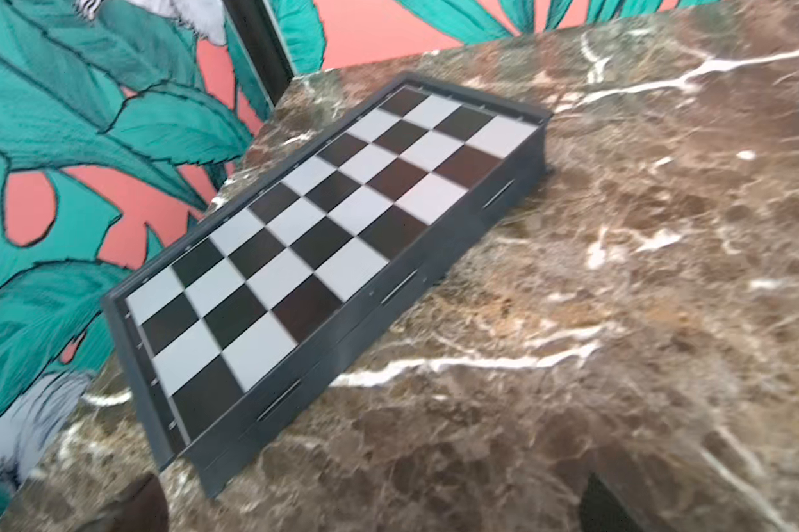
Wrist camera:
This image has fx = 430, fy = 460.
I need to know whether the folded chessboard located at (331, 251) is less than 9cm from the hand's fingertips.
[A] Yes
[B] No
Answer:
[B]
